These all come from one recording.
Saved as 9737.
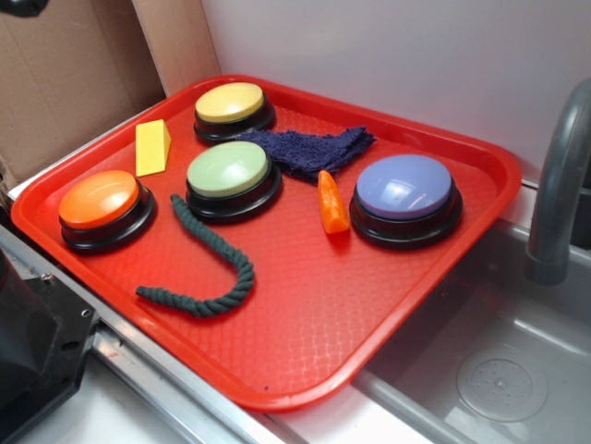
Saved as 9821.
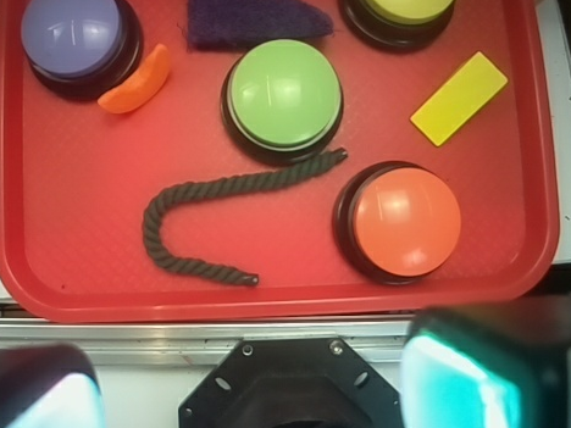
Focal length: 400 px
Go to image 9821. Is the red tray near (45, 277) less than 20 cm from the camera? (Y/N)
N
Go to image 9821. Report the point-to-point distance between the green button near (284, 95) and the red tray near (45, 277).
My estimate is 21.7 cm.
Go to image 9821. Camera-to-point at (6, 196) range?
Estimated at 27.1 cm.
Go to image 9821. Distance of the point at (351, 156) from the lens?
That's 30.8 cm.
